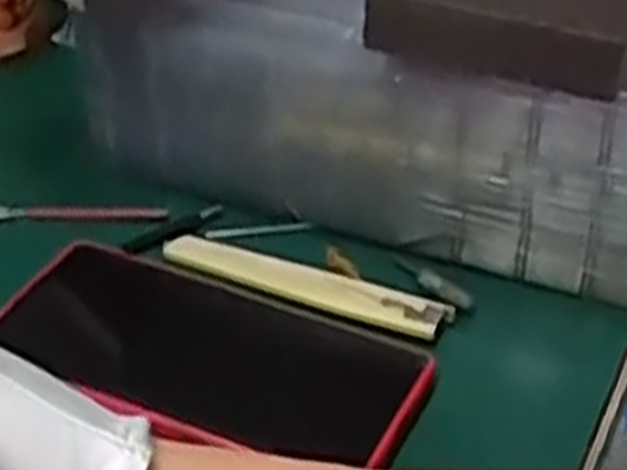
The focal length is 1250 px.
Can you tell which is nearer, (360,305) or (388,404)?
(360,305)

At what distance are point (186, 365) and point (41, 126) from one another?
0.499 ft

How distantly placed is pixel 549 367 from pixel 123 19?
22.5 cm

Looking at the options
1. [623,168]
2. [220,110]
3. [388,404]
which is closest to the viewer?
[623,168]

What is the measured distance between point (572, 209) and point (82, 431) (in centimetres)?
24.7

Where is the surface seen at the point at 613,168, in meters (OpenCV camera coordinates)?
(0.116, -0.025, 0.479)

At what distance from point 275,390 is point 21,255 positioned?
0.14 meters

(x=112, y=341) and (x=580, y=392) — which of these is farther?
(x=112, y=341)

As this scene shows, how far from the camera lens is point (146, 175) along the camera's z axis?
573mm

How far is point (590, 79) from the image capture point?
0.45m

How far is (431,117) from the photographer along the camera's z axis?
0.49m

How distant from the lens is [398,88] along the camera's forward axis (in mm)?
491

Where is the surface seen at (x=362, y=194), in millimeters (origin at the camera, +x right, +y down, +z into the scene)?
(21, -17, 531)

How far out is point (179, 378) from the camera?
24.49 inches

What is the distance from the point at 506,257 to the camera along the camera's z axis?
522 millimetres

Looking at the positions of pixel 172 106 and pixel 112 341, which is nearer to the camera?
pixel 172 106

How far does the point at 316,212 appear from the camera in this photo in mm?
548

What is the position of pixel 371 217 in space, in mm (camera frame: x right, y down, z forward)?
(25, -7, 537)

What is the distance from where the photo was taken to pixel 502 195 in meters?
0.50

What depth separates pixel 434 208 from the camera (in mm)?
520

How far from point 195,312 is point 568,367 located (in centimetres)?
19.3

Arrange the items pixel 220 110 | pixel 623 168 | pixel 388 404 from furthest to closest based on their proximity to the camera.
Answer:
1. pixel 388 404
2. pixel 220 110
3. pixel 623 168

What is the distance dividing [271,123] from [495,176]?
9.8cm
